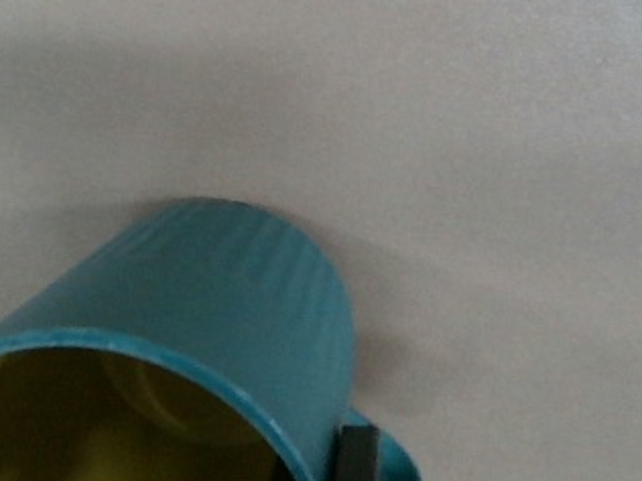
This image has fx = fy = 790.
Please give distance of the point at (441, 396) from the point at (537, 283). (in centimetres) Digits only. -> 4.3
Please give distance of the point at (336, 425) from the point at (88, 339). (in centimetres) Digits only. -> 5.5
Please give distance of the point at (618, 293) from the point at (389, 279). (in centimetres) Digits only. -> 6.4
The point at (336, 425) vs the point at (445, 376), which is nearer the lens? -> point at (336, 425)
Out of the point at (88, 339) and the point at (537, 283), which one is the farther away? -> point at (537, 283)
